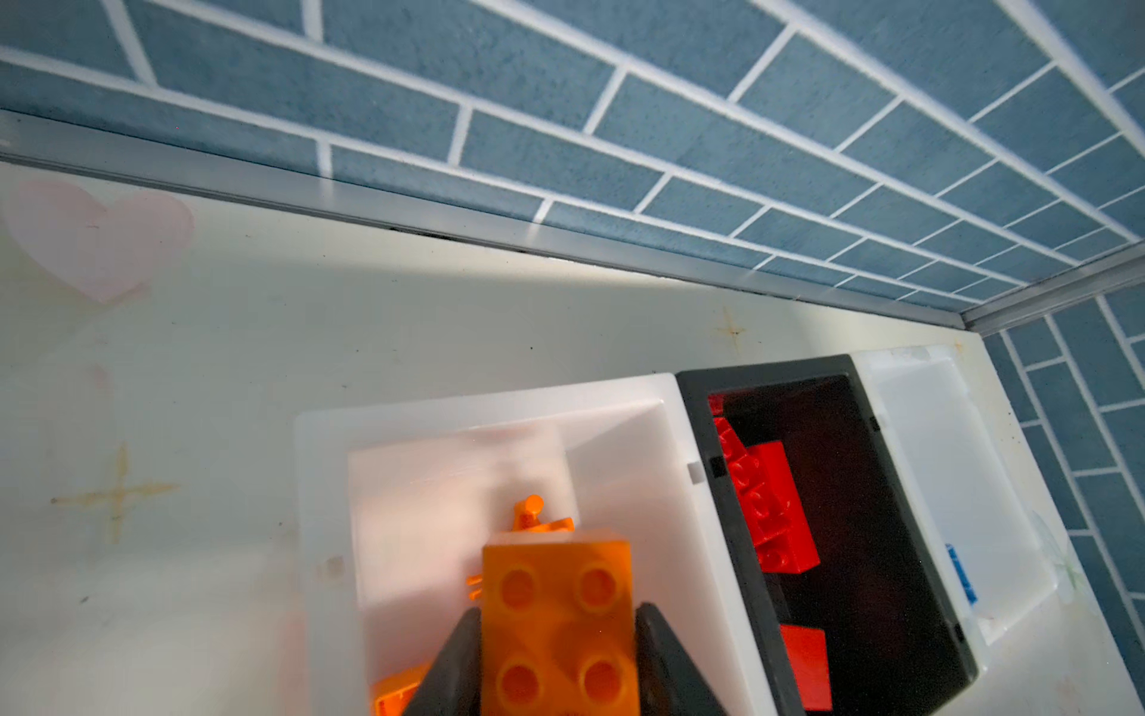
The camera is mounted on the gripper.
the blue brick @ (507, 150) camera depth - 218 mm
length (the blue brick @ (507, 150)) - 115 mm
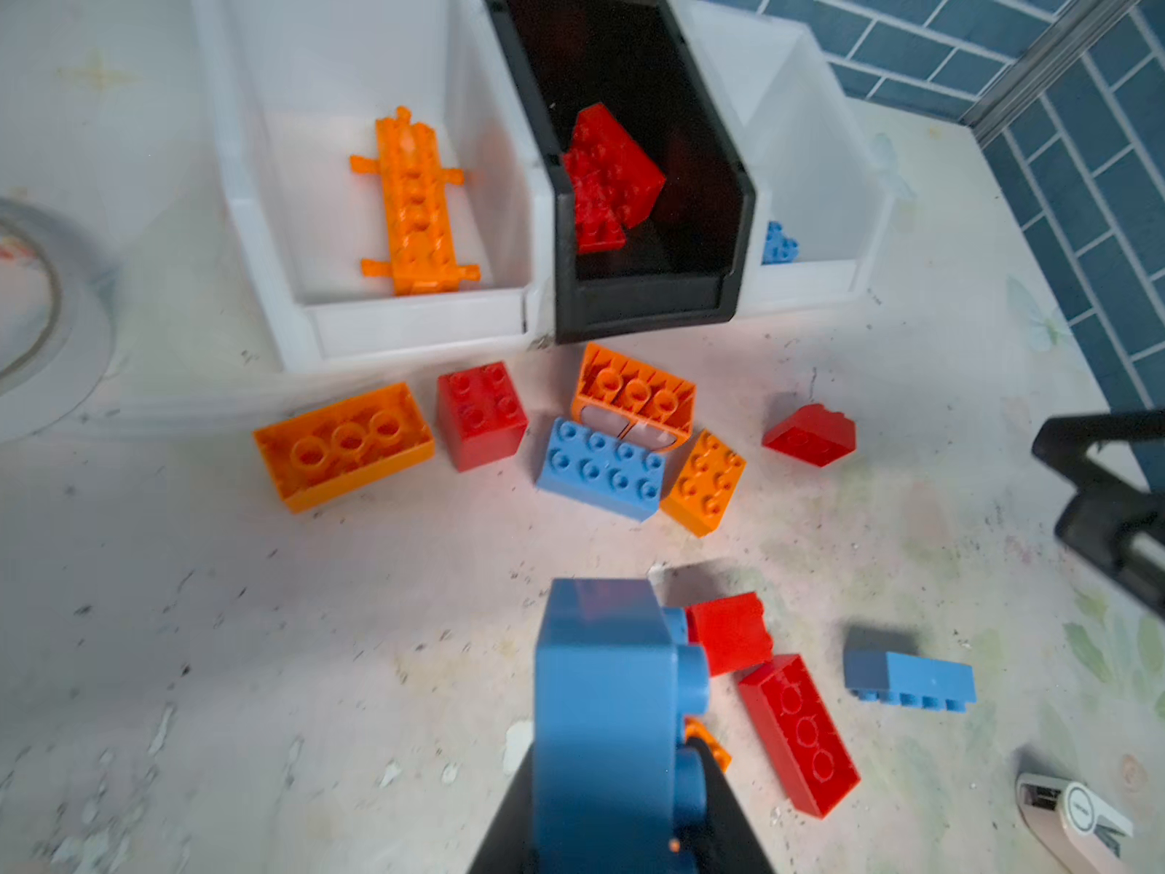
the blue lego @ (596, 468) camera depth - 249 mm
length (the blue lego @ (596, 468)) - 63 mm
